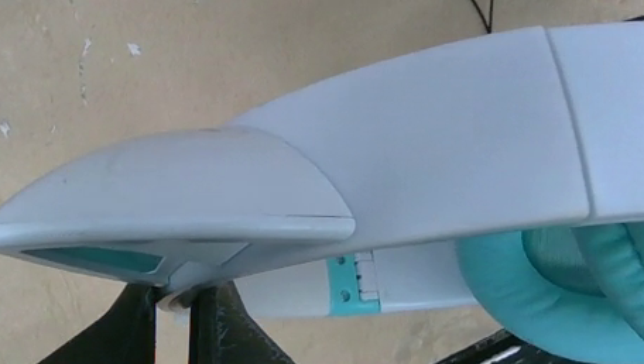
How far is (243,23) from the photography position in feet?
0.934

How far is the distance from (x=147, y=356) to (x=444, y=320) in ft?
0.902

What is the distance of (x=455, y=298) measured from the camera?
9.53 inches

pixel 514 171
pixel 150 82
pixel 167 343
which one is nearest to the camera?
pixel 514 171

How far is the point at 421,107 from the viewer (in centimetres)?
8.9

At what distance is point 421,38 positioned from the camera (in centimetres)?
31.2

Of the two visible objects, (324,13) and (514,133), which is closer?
(514,133)

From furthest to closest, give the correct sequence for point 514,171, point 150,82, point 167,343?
point 167,343
point 150,82
point 514,171

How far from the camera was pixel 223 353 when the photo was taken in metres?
0.091

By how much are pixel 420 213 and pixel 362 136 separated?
14 millimetres

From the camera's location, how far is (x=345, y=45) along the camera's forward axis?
302 millimetres

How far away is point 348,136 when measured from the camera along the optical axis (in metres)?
0.091

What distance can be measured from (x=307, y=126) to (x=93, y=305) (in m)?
0.243

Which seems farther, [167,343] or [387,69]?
[167,343]

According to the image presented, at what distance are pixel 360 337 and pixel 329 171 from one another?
271mm

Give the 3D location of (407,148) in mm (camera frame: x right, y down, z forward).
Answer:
(11, -5, 88)

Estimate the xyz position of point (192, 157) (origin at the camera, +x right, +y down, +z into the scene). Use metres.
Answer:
(-0.020, -0.004, 0.092)

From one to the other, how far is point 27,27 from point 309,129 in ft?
0.714

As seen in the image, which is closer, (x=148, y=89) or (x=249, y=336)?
(x=249, y=336)

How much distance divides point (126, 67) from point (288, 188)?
21.3cm

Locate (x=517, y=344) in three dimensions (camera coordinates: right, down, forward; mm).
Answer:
(110, 94, 372)

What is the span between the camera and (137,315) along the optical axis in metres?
0.105

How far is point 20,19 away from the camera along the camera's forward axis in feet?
0.836
